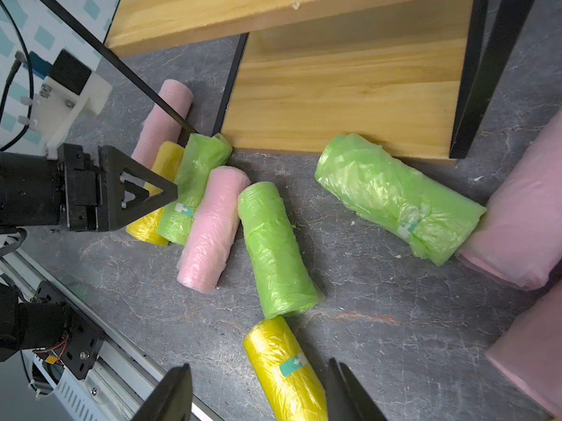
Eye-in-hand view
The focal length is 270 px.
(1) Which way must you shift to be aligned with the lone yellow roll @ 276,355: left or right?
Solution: Right
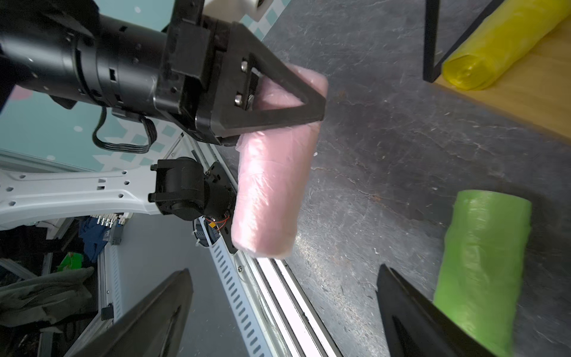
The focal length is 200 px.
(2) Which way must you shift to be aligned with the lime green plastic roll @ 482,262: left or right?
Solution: Right
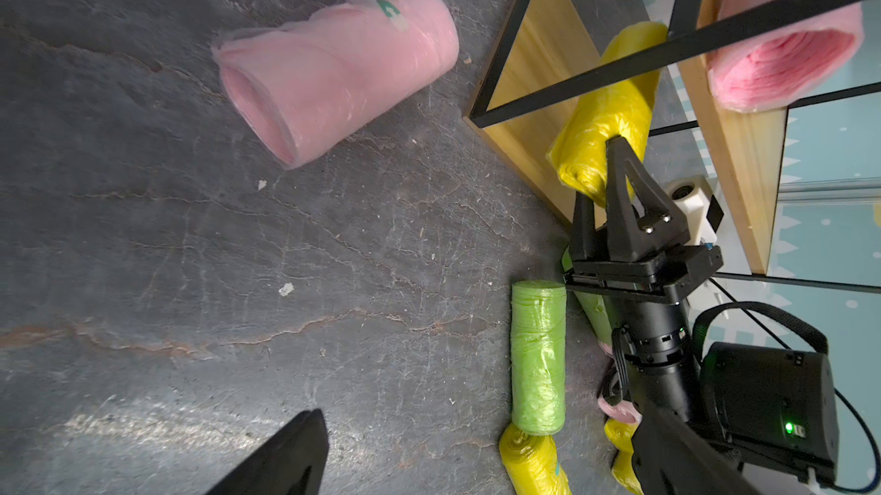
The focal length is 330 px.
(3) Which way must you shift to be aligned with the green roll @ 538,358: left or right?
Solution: Right
